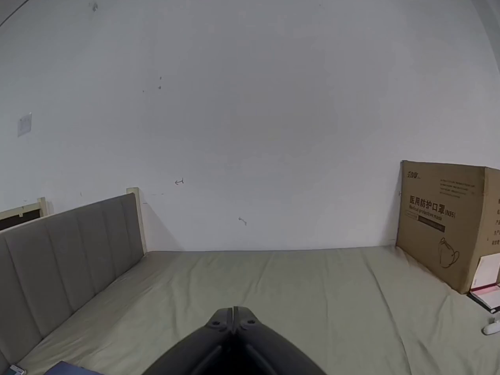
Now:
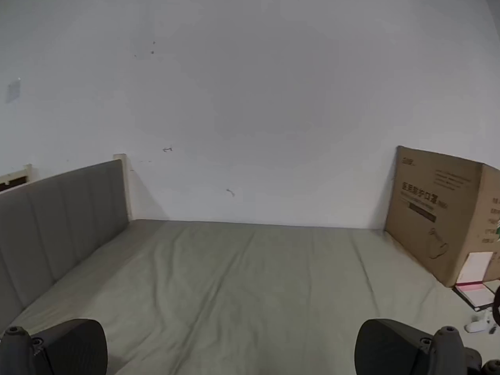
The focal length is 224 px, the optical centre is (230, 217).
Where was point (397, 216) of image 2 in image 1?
[407, 230]
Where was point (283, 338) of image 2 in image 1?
hidden
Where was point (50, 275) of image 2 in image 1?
[69, 305]
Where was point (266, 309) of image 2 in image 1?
[285, 332]
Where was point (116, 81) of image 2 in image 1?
[125, 116]
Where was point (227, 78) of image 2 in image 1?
[233, 110]
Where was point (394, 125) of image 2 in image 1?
[396, 141]
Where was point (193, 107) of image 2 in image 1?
[201, 139]
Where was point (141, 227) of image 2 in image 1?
[156, 258]
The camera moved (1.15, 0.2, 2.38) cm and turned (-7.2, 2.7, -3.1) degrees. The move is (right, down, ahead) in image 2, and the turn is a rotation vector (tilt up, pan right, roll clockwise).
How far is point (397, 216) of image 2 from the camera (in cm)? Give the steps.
In image 1: (407, 230)
Lens distortion: too large to triangulate
Estimated depth ≈ 99.5 cm
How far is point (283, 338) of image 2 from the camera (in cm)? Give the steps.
In image 1: hidden, so can't triangulate
Estimated depth ≈ 47.3 cm
